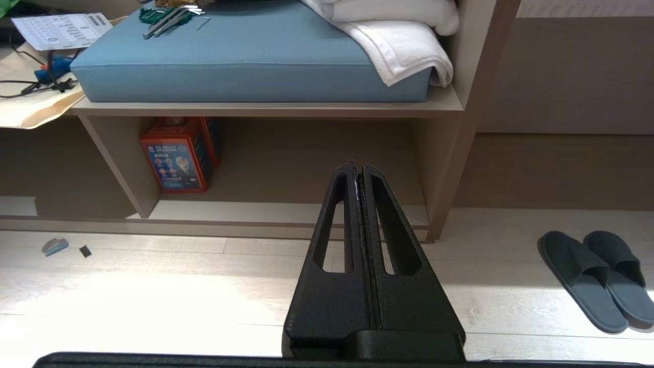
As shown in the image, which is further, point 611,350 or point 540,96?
point 540,96

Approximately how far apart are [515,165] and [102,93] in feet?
3.968

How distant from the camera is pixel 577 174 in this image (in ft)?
3.651

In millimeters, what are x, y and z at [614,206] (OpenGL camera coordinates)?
(873, -61, -1014)

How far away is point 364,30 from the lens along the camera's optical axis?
2.126 feet

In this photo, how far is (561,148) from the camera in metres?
1.202

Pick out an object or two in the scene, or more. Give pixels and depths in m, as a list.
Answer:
- slippers [595, 278]: 0.825 m
- shoe shelf [245, 211]: 0.936 m

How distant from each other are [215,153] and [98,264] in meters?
0.449

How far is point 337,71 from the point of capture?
63.7 cm

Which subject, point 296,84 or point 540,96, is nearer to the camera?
point 296,84

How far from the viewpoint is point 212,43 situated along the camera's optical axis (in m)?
0.672

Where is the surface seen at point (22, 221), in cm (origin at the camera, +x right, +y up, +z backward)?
(-88.3, -10.0, -94.6)

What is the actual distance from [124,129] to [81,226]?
0.358 m

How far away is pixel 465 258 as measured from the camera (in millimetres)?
898

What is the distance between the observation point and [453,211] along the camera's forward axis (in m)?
1.011

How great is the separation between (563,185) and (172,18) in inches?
48.07

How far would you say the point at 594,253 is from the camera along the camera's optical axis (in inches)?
32.58

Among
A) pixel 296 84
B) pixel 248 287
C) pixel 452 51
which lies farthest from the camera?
pixel 248 287
